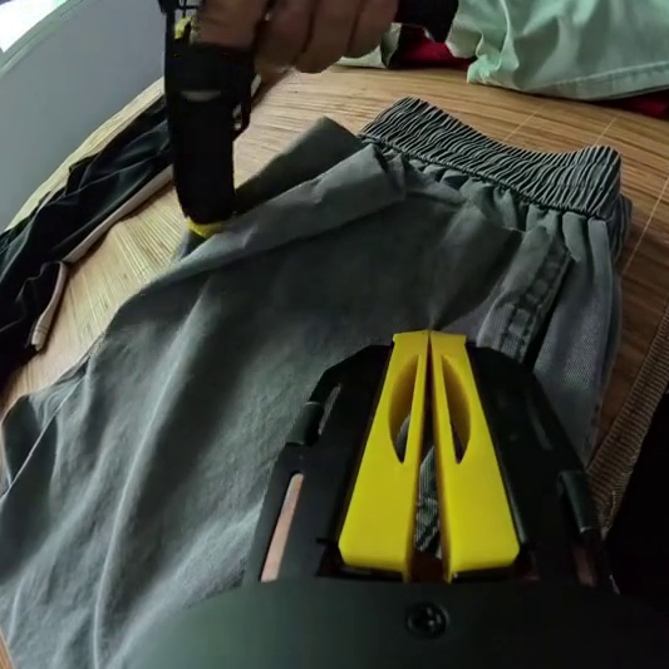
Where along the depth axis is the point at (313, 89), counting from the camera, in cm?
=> The depth is 53.2 cm.
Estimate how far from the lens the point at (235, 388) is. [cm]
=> The point at (235, 388) sits about 21.0 cm away.
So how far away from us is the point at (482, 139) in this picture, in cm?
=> 25.2 cm from the camera.
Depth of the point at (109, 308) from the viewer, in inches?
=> 15.4 in, roughly.
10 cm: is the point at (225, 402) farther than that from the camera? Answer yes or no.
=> yes
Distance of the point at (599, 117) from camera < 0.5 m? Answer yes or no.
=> yes
